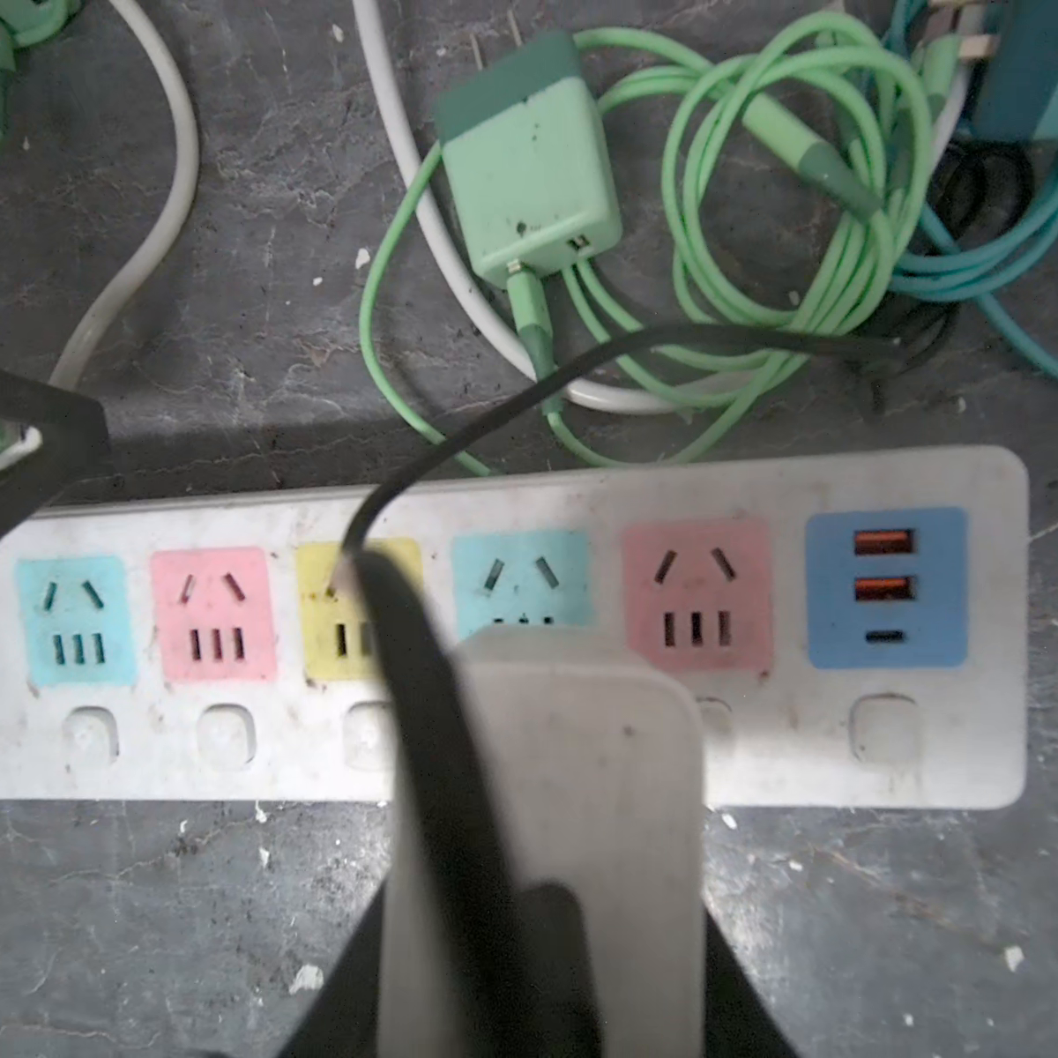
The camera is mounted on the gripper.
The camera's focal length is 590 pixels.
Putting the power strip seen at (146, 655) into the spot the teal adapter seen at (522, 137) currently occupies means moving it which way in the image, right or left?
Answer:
Right.
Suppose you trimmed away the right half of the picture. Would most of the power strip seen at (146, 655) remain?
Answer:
Yes.
